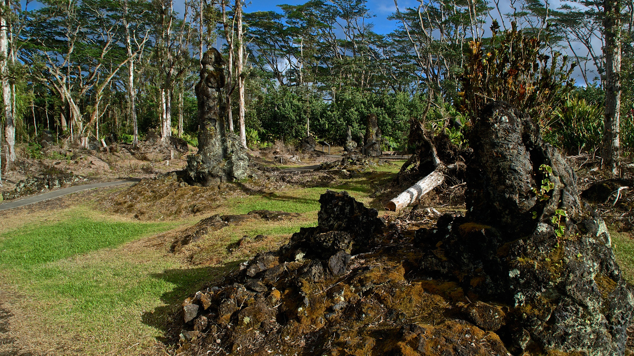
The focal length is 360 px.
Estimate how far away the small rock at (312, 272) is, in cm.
375.2
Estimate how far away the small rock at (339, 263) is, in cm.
379.5
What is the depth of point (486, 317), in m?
2.703
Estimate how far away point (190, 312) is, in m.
3.877
